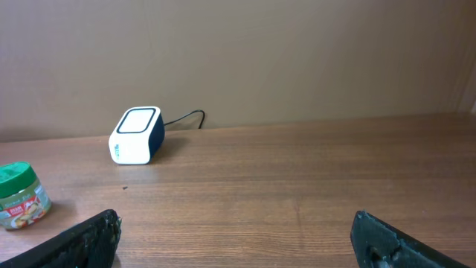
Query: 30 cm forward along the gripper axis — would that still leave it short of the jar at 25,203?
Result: No
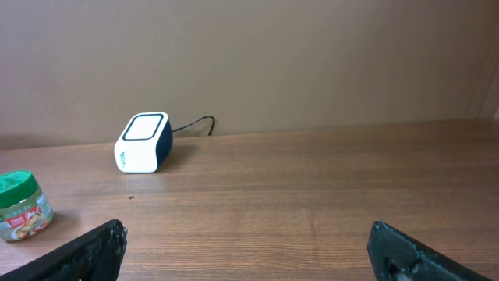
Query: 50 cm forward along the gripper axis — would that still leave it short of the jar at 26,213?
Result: No
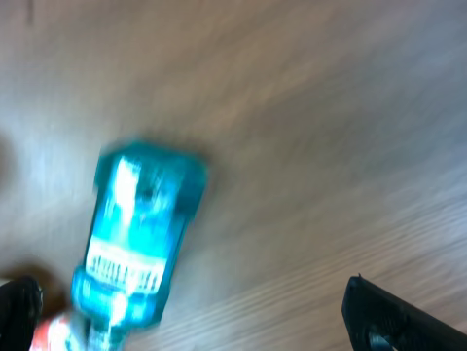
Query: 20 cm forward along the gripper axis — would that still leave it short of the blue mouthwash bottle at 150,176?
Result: No
